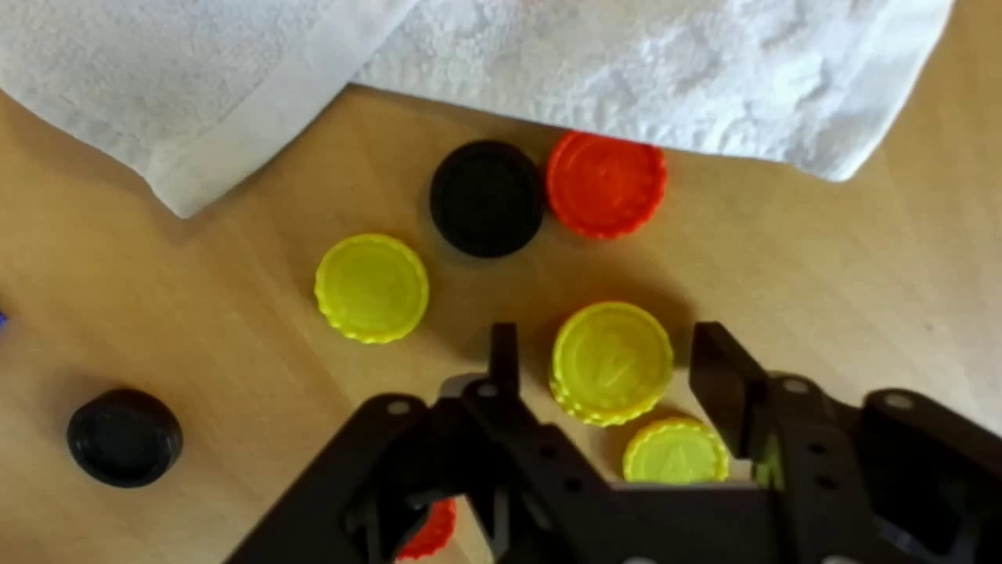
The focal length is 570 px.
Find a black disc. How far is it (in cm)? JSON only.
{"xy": [488, 200], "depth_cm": 15.4}
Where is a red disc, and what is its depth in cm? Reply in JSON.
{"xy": [607, 185], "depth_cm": 15.3}
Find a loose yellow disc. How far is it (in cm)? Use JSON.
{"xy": [677, 453], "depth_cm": 17.6}
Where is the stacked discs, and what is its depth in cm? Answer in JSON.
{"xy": [612, 363], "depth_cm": 15.4}
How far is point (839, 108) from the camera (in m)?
0.130
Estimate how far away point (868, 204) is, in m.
0.158
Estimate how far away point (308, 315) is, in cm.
16.9
